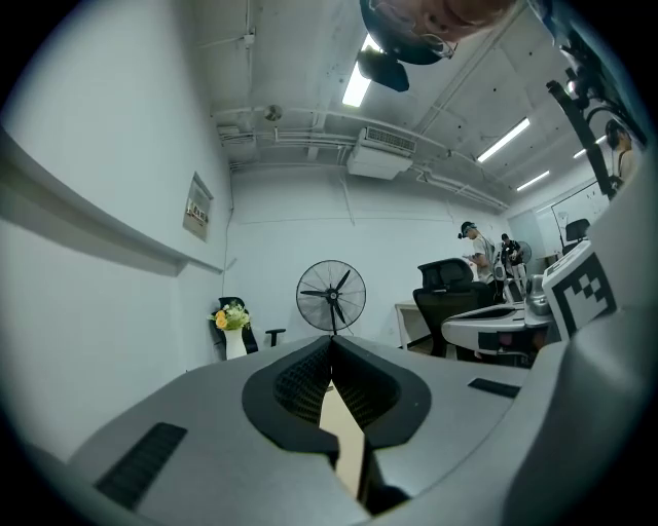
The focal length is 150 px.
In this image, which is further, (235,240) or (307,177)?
(307,177)

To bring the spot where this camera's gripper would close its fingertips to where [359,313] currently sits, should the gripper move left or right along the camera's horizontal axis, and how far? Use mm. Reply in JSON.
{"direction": "right", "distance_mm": 366}

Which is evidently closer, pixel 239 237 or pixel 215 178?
pixel 215 178

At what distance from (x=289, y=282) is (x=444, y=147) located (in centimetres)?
370.5

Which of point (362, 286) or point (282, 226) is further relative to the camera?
point (282, 226)

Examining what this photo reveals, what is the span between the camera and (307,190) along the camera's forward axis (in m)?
2.583

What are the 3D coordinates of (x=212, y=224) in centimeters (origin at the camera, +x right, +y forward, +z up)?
(-145.8, 162.4, 46.5)

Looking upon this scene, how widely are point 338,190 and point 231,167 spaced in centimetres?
196.7

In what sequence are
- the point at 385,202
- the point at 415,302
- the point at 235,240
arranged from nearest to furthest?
the point at 415,302, the point at 235,240, the point at 385,202

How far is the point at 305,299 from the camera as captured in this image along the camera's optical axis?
188.1 cm

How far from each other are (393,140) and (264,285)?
3.067 meters

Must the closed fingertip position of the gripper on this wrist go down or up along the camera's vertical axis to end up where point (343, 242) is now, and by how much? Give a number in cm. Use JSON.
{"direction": "up", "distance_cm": 36.5}

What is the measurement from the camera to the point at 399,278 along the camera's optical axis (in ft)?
8.530

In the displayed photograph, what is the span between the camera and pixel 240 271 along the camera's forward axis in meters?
2.050

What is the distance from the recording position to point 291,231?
2356 mm

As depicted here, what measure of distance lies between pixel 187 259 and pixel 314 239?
1.688 meters

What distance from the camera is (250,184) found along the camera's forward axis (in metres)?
2.366

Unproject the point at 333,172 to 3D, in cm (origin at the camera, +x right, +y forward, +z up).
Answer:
(6.5, 279.8, 177.1)

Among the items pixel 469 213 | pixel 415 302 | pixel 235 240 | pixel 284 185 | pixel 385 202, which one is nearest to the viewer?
pixel 415 302

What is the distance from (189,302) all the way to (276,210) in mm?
1795

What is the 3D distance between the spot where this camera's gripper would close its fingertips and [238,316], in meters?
0.700

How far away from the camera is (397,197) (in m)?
3.019

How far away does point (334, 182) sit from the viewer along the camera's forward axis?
108.21 inches

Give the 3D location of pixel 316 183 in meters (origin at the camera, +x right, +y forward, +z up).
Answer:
(-0.259, 2.652, 1.441)

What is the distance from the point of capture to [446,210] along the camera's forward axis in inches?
133.38

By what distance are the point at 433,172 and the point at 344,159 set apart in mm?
2054

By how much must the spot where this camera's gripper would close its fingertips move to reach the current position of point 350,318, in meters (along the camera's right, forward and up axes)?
(0.245, 1.805, -0.681)
